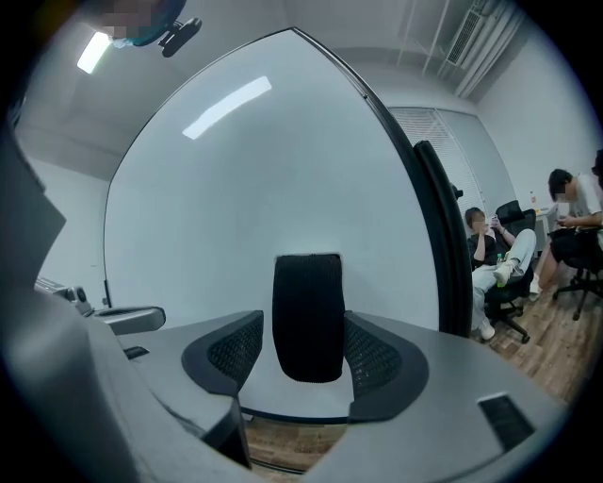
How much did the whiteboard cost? I can't tell the whiteboard's price from the photo.
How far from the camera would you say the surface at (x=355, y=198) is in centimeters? 12.6
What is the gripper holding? It seems to be holding a black, rounded rectangular object between its fingers.
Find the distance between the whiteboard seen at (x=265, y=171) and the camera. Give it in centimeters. 14.7
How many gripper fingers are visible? Two.
